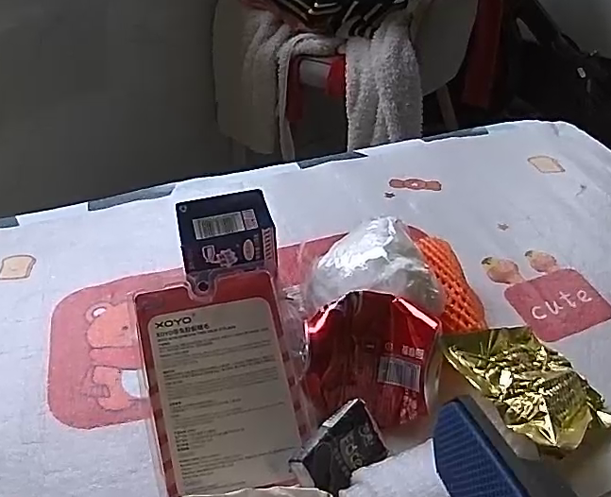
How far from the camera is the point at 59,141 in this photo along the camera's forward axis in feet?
4.053

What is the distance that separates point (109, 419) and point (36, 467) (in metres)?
0.069

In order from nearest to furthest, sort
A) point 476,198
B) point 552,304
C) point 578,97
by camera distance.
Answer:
point 552,304 → point 476,198 → point 578,97

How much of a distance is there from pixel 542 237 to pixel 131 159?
1087 millimetres

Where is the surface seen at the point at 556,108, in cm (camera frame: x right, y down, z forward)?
(71.5, -37.7, 148.8)

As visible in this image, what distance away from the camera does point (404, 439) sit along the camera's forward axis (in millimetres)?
400

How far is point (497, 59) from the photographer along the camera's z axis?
1339 millimetres

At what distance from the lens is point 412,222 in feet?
2.024

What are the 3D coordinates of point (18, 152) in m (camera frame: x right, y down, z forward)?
(-0.633, -0.216, 1.170)

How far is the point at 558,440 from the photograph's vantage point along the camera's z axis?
0.323 m

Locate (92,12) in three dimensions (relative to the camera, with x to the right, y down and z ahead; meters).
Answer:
(-0.457, -0.527, 1.151)

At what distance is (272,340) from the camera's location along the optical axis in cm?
40.0

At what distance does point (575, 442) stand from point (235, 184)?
0.498 meters

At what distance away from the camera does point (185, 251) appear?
462 millimetres

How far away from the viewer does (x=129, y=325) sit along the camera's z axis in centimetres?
50.2

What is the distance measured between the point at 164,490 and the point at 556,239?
45.6 cm

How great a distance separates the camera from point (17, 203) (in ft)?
3.998

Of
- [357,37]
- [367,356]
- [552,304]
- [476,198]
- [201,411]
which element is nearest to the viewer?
[201,411]

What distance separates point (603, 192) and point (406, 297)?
1.286ft

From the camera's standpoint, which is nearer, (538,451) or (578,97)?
(538,451)

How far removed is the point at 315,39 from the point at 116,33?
45.5 centimetres

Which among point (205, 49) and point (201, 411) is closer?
point (201, 411)

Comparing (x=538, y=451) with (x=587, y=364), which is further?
(x=587, y=364)
